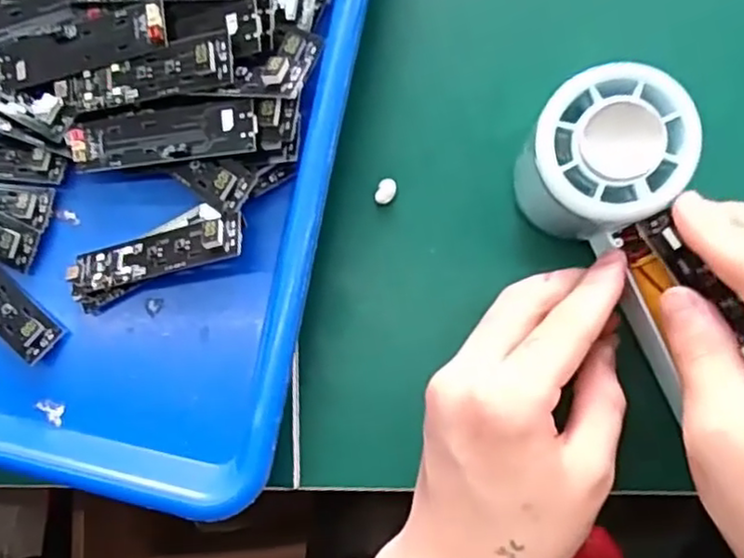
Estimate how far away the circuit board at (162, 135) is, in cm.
32.1
